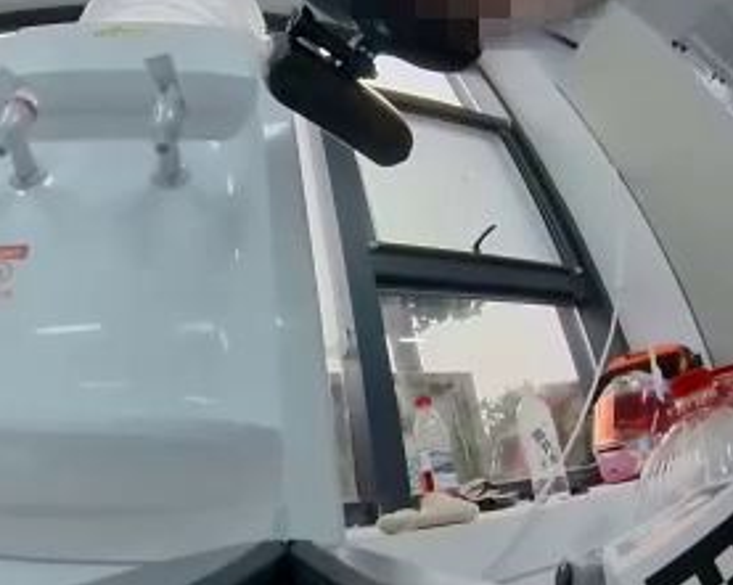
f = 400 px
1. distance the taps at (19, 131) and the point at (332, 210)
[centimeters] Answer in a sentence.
Between the taps at (19, 131) and the point at (332, 210), the distance is 93.1cm.
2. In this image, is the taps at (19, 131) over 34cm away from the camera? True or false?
false
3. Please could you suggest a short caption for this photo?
White unit with taps beside a window
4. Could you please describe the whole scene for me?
A glossy white unit with two metallic taps fills the left side of the view, next to a dark-framed window. Plastic bottles stand along the white windowsill, with some orange, red and clear items to the right. Part of a dark device pokes in at the top, and trees and a pale sky can be seen through the glass.
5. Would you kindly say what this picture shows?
It shows a tilted indoor view of a shiny white unit with two taps beside a dark-framed window, with bottles and other items on the sill.
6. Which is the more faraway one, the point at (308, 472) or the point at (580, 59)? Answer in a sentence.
Seen from the camera, of the point at (308, 472) and the point at (580, 59) the further one is the point at (580, 59).
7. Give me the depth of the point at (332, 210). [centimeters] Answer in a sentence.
The z-distance from the camera to the point at (332, 210) is 111.7cm.
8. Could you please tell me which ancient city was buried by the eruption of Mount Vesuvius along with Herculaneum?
Pompeii
